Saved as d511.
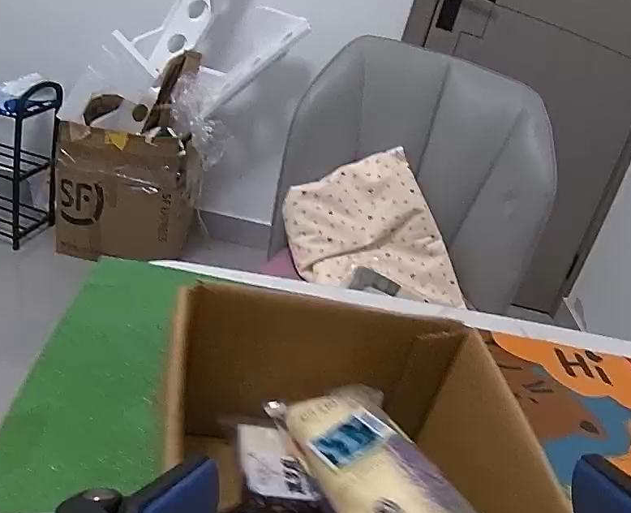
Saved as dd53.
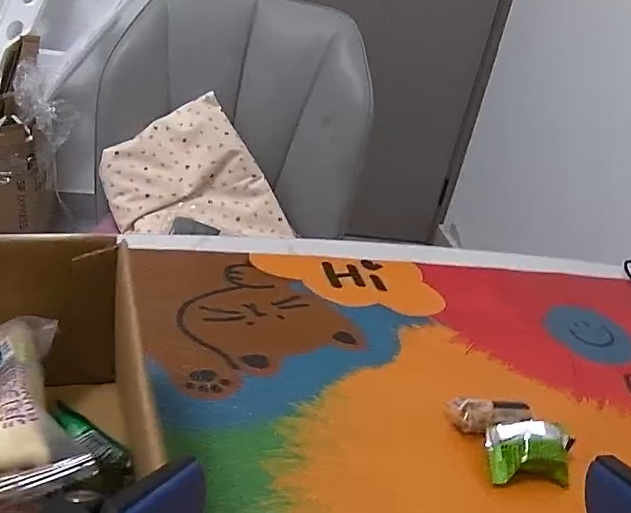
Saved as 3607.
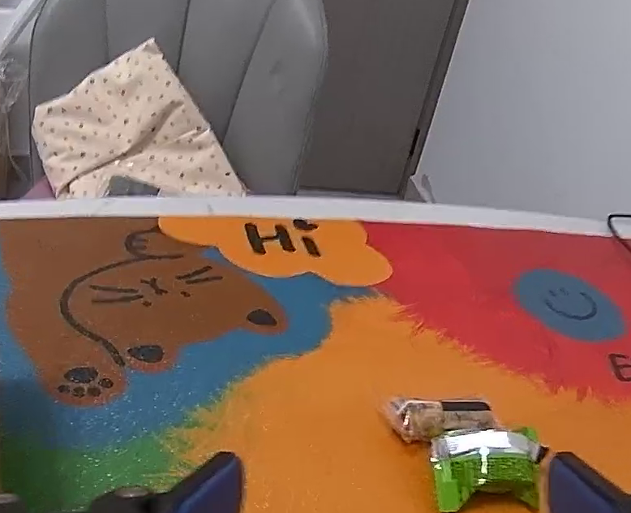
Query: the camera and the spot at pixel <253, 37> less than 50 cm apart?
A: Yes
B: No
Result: B
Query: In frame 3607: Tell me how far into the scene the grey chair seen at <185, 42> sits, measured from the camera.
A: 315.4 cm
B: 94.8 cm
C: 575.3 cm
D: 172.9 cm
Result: B
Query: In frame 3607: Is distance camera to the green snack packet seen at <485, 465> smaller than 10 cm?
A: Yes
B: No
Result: B
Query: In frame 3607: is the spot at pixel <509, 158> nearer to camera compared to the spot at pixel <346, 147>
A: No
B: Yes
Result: B
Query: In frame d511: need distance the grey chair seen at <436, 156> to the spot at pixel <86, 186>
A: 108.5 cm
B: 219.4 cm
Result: A
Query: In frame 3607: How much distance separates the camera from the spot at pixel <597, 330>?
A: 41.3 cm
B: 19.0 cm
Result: A
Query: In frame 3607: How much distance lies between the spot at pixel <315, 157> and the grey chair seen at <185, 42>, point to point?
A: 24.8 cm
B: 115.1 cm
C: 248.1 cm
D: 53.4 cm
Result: B
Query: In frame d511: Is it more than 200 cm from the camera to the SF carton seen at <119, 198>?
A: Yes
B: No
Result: B
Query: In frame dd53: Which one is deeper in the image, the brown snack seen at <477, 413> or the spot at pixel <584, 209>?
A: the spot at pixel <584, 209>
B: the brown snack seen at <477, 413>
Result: A
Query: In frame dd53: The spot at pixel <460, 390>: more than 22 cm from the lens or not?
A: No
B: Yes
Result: B
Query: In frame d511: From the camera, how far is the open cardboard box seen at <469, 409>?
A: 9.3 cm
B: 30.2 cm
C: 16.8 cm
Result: B
